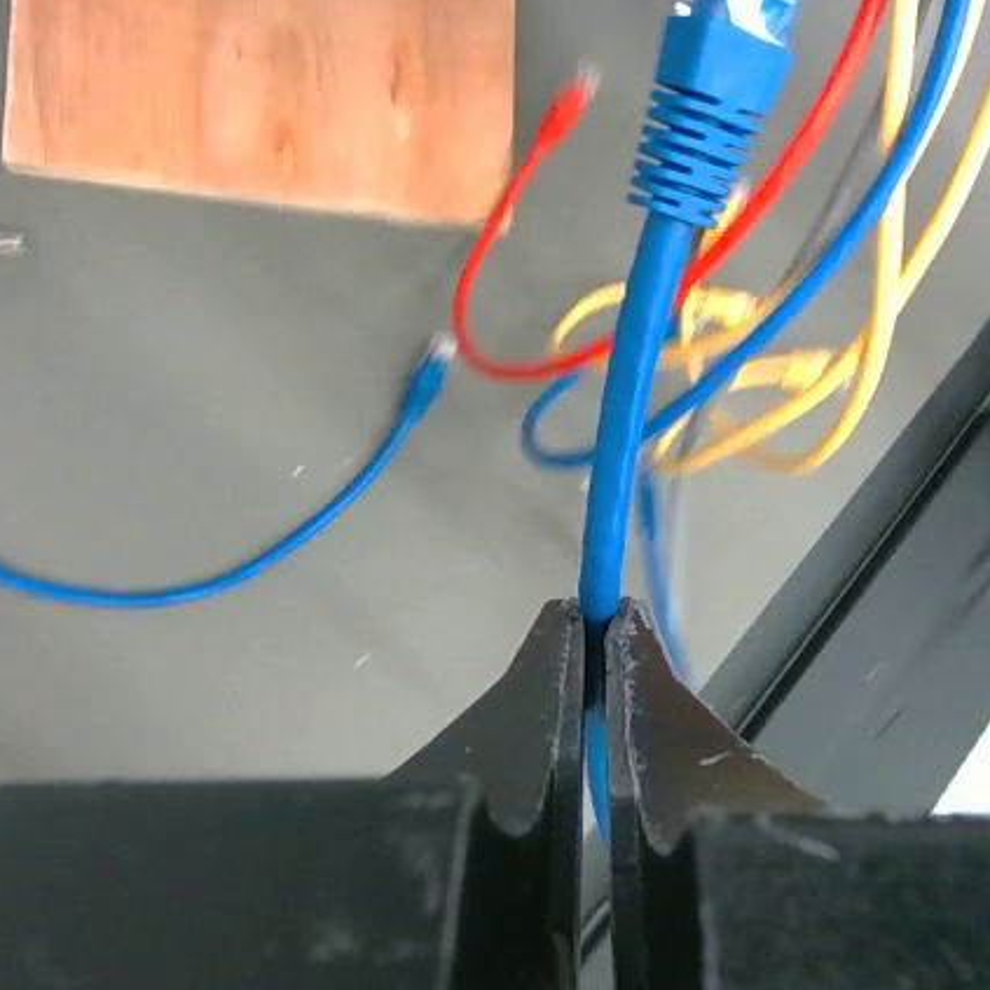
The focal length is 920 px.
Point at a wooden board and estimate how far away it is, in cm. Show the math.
Position in the image: (326, 76)
Endpoints: (8, 72), (511, 82)
Span in the image = √((511 − 8)² + (82 − 72)²) = 503 px
Physical span ≈ 22.4 cm
Distance = focal length × physical span ÷ span in the image = 920 × 22.4 ÷ 503 = 41.0 cm
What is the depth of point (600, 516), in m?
0.126
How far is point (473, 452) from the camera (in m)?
0.452
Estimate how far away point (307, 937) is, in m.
0.031
